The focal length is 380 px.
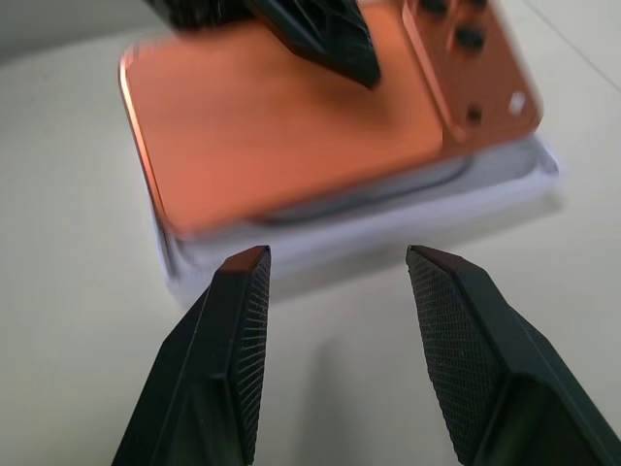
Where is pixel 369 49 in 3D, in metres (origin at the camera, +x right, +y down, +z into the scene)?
(0.023, -0.065, 0.135)

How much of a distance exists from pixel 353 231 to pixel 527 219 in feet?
0.288

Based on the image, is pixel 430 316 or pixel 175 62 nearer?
pixel 430 316

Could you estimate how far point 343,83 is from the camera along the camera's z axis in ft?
0.475

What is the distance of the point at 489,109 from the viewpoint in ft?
0.511

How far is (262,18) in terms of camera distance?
0.131 m

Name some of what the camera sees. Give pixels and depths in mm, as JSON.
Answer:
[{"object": "greyish recessed floor", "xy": [412, 183], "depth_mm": 187}]

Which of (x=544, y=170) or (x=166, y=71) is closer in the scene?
(x=166, y=71)

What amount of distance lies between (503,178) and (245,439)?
0.593 ft

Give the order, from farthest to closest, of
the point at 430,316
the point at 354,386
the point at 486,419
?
the point at 354,386 > the point at 430,316 > the point at 486,419

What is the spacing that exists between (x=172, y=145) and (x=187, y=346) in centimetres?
9.1

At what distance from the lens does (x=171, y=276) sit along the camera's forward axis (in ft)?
0.484

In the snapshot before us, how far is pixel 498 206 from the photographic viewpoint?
0.608 feet

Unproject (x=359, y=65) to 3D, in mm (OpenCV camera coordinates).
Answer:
(19, -58, 133)

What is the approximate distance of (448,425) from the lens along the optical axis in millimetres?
75

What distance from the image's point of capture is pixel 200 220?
0.434ft

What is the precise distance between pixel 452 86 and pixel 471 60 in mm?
15

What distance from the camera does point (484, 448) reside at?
6.3cm
